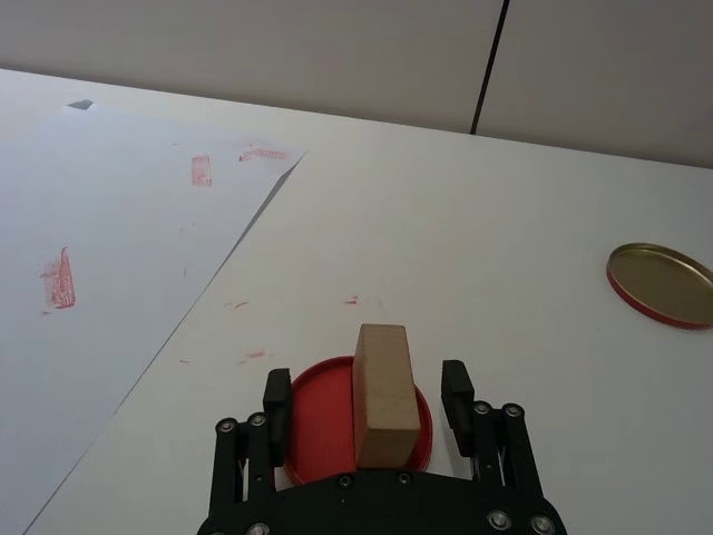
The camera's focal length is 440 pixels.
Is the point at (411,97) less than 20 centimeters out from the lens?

nope

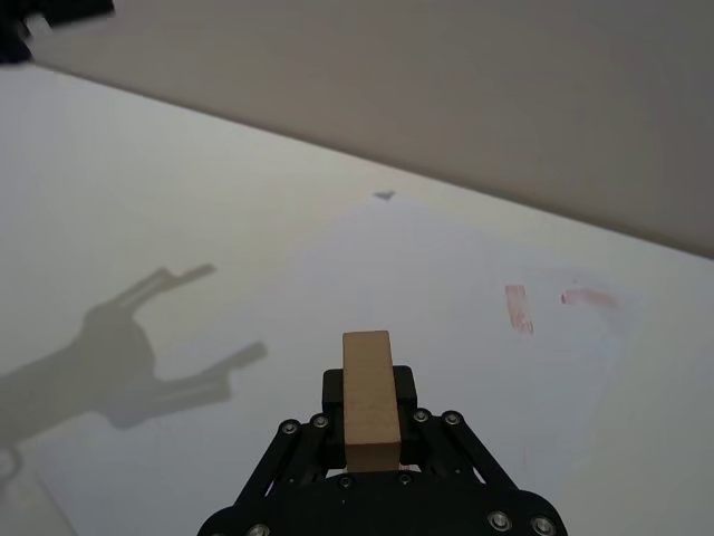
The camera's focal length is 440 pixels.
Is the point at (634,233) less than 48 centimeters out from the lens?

yep

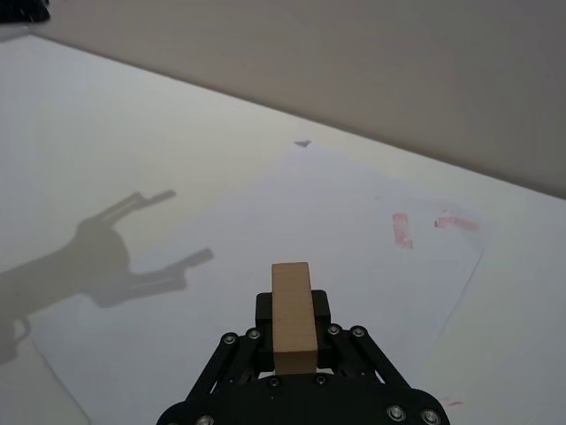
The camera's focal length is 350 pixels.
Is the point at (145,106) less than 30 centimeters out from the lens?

nope

